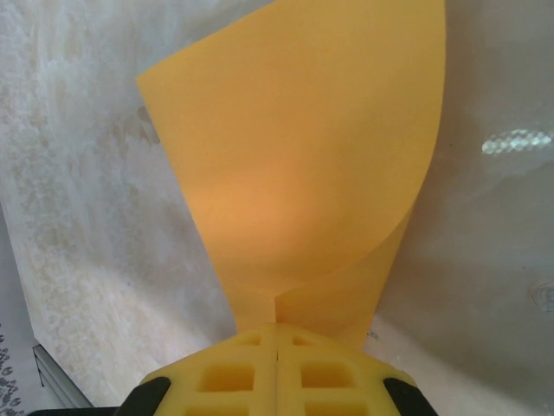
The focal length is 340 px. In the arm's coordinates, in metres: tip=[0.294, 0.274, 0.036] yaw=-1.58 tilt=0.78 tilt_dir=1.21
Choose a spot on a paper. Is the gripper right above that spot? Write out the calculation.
Paper: at (295, 119)
Going straight down, the gripper lands at: (312, 319)
Error right in the image ≈ -0.009 m
Error up in the image ≈ 0.060 m
Image right, in the arm's axes = (cos(yaw), sin(yaw)) = (cos(-1.58), sin(-1.58)) = (-0.009, -1.000)
Image up, in the arm's axes = (-sin(yaw), cos(yaw)) = (1.000, -0.009)
Move = error right * image right + error up * image up = -0.009 * (-0.009, -1.000) + 0.060 * (1.000, -0.009) = (0.060, 0.008) m
Goal = tip + move = (0.294, 0.274) + (0.060, 0.008) = (0.354, 0.282) m
Length of the move = sqrt(0.060^2 + 0.008^2) = 0.061 m
Lined up (within 0.02 m)? 0.061 >= 0.02, so no
